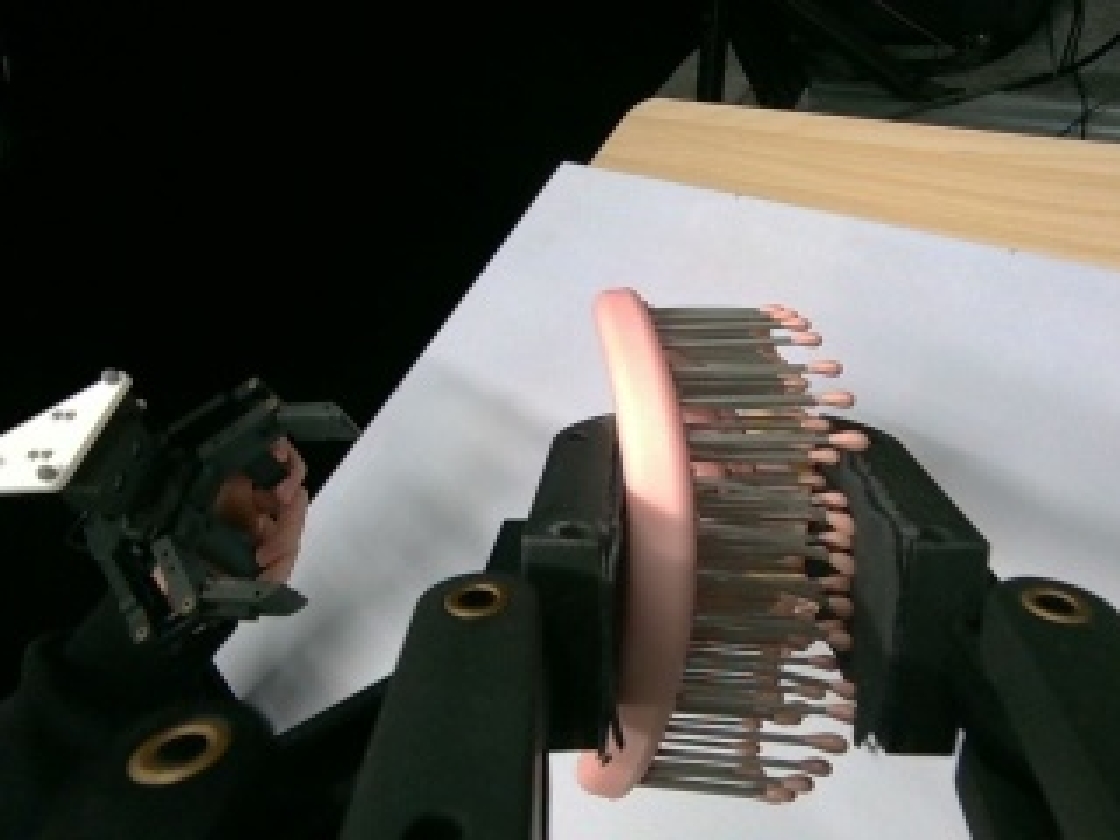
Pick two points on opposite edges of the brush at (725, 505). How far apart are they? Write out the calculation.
Real size ~ 6.9 cm
Edge pixels: (715, 793), (733, 310)
Size in the image = sqrt((733 - 715)**2 + (793 - 310)**2) = 483 px
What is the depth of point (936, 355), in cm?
40.7
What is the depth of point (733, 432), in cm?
9.7
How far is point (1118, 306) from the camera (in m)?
0.37
